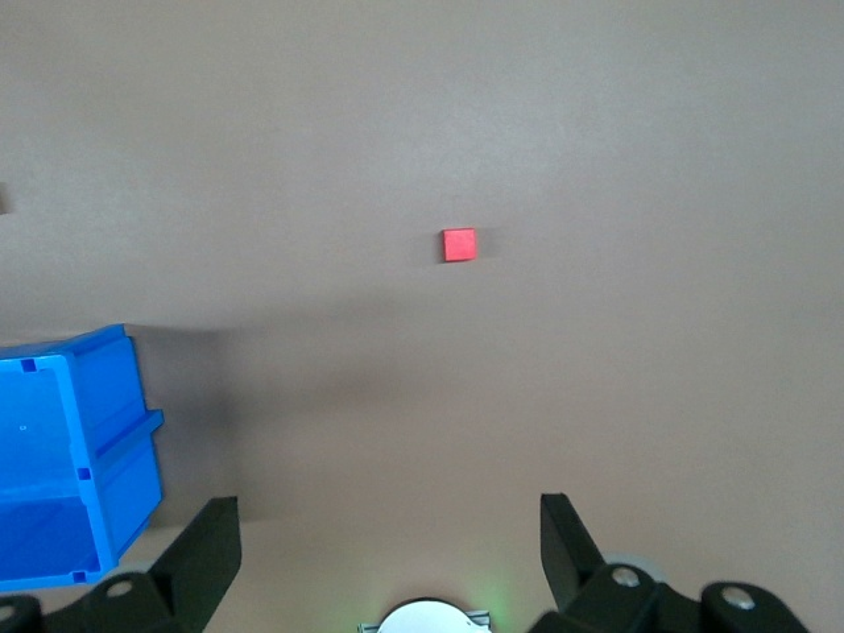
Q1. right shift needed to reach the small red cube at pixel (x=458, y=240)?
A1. yep

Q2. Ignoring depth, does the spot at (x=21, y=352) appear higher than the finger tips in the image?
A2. yep

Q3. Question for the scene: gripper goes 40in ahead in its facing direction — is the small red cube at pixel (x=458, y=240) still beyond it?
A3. nope

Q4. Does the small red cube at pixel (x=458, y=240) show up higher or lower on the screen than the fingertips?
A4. higher

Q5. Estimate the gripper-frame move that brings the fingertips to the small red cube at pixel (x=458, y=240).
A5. right 2.1in; up 3.9in; forward 17.1in

